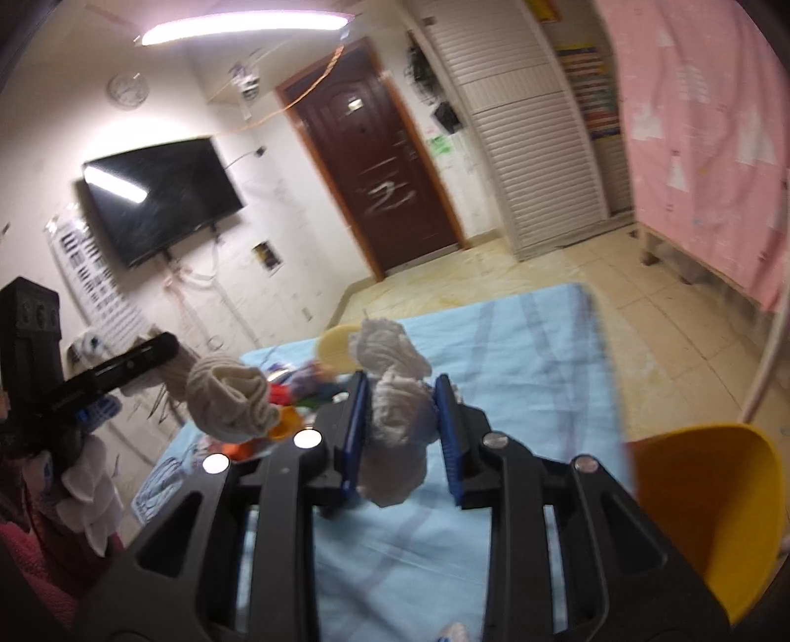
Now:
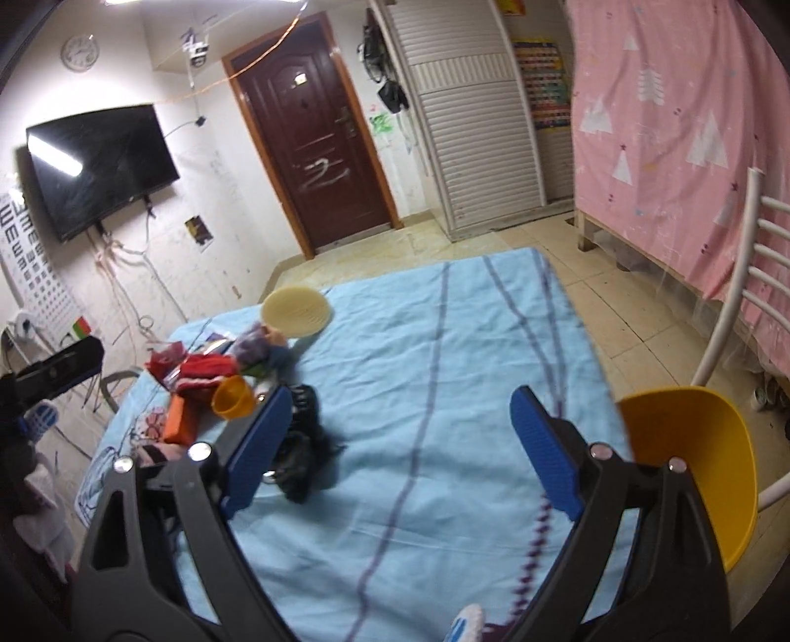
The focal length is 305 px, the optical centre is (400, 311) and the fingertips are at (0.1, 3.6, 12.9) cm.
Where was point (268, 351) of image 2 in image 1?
[319, 387]
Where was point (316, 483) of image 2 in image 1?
[346, 504]
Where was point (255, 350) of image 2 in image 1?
[307, 386]
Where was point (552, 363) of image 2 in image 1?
[575, 410]
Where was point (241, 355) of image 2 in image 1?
[295, 389]
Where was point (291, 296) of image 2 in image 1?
[344, 334]
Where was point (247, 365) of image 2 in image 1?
[300, 397]
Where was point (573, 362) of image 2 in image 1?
[595, 409]
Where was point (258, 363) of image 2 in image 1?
[310, 397]
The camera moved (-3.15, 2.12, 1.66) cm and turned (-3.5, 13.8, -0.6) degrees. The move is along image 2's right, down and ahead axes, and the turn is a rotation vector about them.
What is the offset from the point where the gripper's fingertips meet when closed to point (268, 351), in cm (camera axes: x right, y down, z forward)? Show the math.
Match in image 1: (319, 387)
Lens distortion: too large to triangulate
Depth ≈ 24.5 cm
Right of the camera ≈ -11.4 cm
Down from the camera ≈ 3.5 cm
From the fingertips = (right, down, depth) − fingertips = (-11.4, 3.5, 24.5) − (0.1, 3.6, 12.9) = (-11.5, -0.1, 11.6) cm
Would the fingertips close on that exact spot? no
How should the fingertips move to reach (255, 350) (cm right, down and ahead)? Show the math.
Match in image 1: (307, 386)
Lens distortion: too large to triangulate
Depth ≈ 24.3 cm
Right of the camera ≈ -12.7 cm
Down from the camera ≈ 3.5 cm
From the fingertips = (right, down, depth) − fingertips = (-12.7, 3.5, 24.3) − (0.1, 3.6, 12.9) = (-12.8, -0.1, 11.4) cm
Would the fingertips close on that exact spot? no
